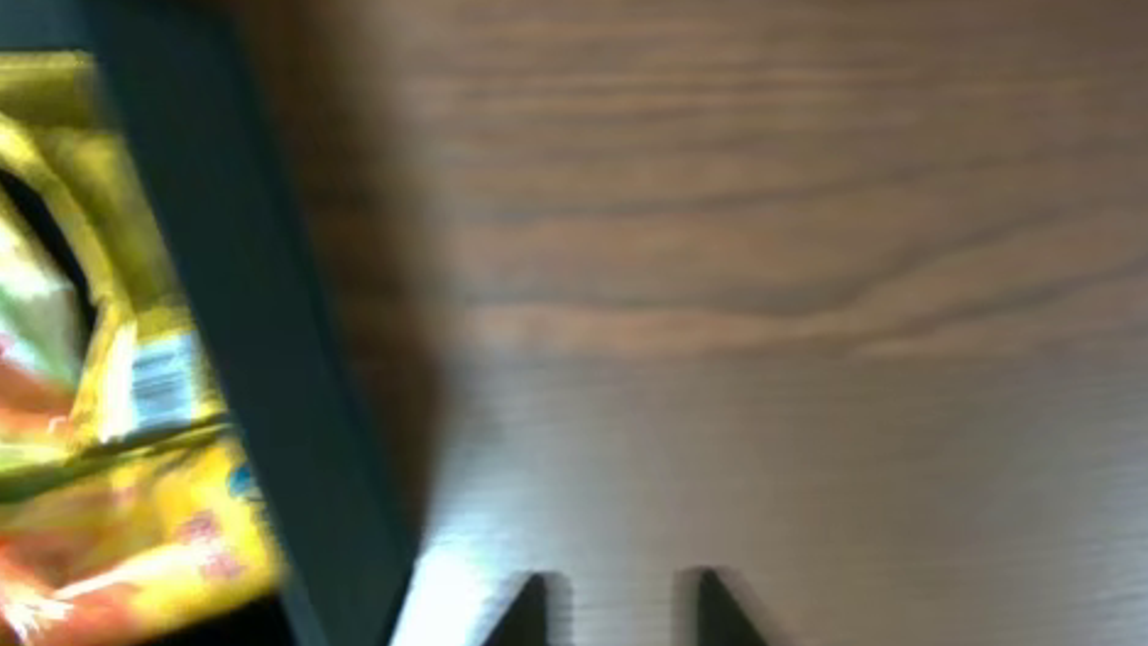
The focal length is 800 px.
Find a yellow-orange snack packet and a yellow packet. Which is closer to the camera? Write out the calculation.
Yellow-orange snack packet: at (69, 573), depth: about 21.7 cm
Yellow packet: at (15, 99), depth: about 19.4 cm
Depths: 19.4 < 21.7
Closer: yellow packet
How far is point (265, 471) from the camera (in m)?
0.180
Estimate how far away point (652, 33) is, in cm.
23.2
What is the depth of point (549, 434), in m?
0.259
